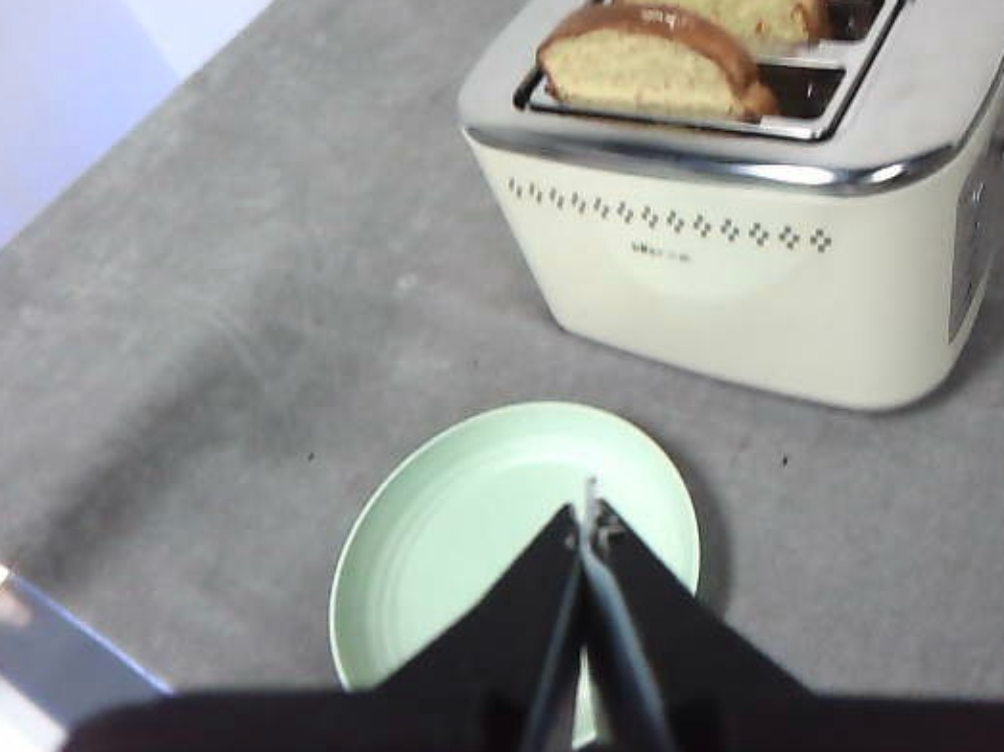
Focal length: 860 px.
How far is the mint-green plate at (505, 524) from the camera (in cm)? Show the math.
True size: about 19.6 cm
Edges: (334, 575), (680, 475)
Apparent size = sqrt((680 - 334)^2 + (575 - 475)^2) = 360 px
Depth = focal length * true size / apparent size = 860 * 19.6 / 360 = 46.8 cm
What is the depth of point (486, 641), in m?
0.09
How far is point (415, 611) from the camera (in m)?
0.47
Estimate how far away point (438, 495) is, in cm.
50.2
